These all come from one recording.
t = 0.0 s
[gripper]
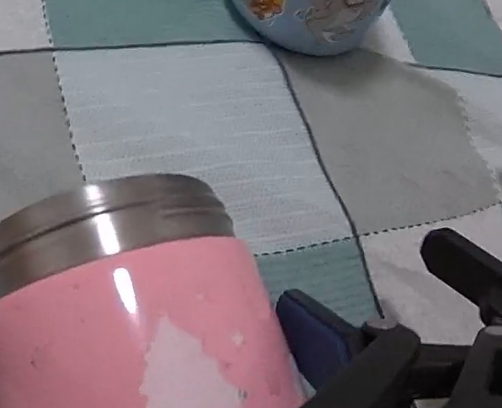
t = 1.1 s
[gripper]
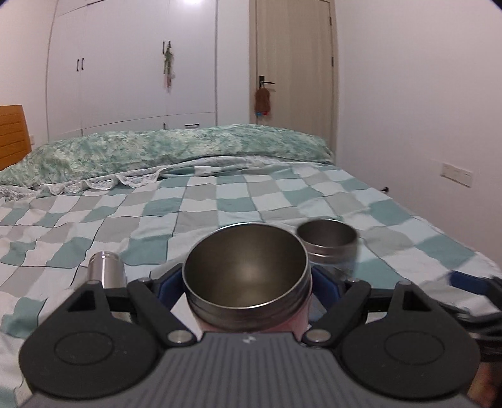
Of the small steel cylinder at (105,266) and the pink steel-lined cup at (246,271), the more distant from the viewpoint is the small steel cylinder.
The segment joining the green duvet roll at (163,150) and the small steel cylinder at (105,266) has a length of seventy-one centimetres.
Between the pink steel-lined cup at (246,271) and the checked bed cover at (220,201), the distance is fifty centimetres.
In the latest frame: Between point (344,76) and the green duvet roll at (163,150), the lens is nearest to the green duvet roll at (163,150).
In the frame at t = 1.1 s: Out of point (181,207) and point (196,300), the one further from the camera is point (181,207).
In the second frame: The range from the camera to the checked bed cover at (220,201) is sixty-five centimetres.
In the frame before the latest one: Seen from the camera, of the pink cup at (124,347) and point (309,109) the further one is point (309,109).
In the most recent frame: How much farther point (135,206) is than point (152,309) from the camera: fifty-three centimetres.
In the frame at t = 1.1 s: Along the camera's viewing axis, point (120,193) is seventy-one centimetres out.
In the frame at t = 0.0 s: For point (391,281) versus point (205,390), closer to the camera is point (205,390).
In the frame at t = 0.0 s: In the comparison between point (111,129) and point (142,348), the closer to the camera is point (142,348).
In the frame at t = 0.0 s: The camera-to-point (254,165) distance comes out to twenty-two centimetres.
